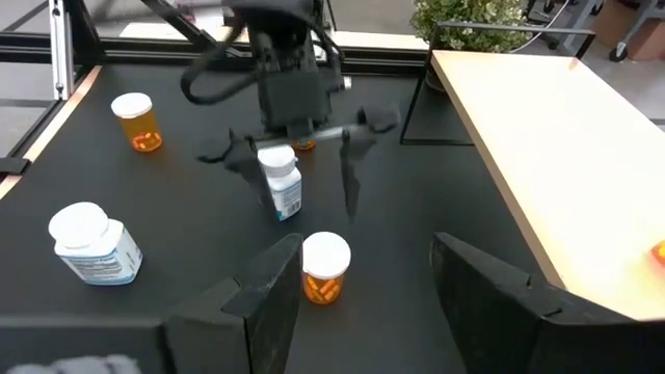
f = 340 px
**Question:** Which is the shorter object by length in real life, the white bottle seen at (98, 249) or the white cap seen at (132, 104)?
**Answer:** white cap

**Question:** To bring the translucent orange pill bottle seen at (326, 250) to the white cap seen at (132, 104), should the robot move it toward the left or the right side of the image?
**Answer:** left

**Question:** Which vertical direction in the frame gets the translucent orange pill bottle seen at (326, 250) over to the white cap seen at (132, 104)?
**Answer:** up

